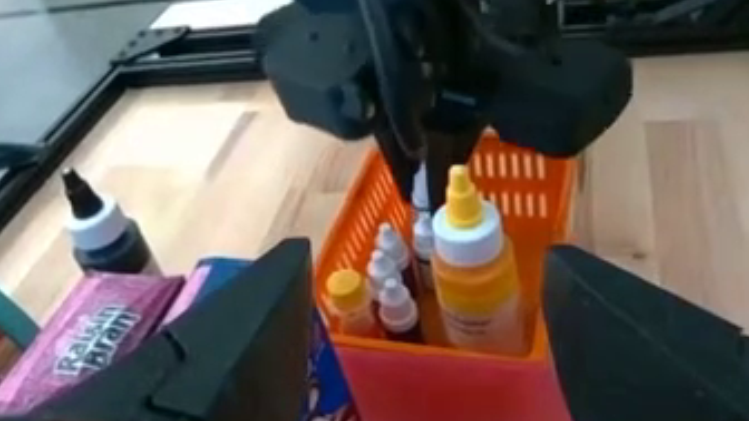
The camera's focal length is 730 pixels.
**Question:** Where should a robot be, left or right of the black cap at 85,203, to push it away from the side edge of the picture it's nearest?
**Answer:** Left

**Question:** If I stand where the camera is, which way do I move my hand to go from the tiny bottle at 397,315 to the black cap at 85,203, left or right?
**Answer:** Left

